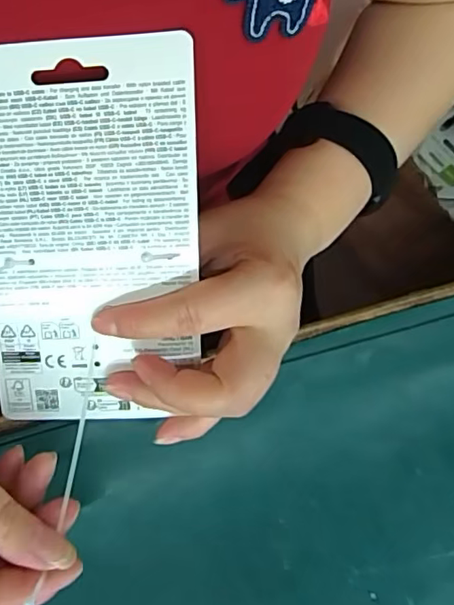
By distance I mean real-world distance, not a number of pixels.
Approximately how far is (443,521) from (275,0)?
0.935ft

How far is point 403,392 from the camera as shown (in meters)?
0.351

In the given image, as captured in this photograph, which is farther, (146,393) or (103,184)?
(146,393)

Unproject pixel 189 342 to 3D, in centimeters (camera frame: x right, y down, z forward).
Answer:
(-2.1, 1.5, 26.1)

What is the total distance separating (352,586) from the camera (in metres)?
0.334

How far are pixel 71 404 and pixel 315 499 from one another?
14.9cm

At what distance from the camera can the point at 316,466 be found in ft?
1.108

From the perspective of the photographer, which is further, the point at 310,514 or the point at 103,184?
the point at 310,514

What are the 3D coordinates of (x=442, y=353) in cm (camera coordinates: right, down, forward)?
(11.6, 2.2, 35.8)

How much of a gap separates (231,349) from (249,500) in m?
0.121

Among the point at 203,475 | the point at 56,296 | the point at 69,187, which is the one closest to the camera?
the point at 69,187

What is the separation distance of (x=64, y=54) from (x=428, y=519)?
0.306 metres

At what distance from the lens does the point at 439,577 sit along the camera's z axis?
342 millimetres

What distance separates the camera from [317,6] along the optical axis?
212mm

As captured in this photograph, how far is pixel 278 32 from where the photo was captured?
21.6 centimetres

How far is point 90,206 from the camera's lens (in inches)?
8.85

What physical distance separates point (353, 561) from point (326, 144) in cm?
22.2

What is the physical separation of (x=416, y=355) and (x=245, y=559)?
15.0cm

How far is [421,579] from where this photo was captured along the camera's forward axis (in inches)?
13.41

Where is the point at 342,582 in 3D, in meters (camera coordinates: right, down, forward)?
(0.052, 0.140, 0.333)

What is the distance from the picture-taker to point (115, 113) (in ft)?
0.681

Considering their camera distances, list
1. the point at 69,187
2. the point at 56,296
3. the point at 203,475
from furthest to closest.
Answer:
the point at 203,475, the point at 56,296, the point at 69,187
